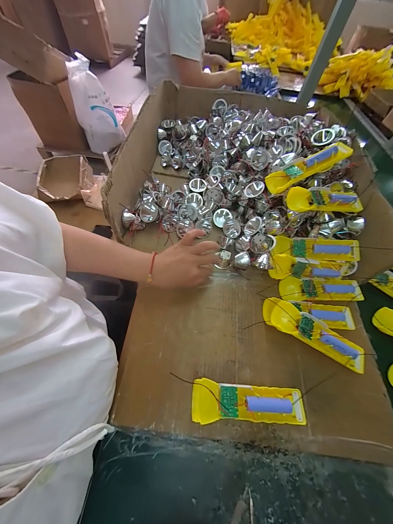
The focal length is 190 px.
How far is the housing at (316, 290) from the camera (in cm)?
37.2
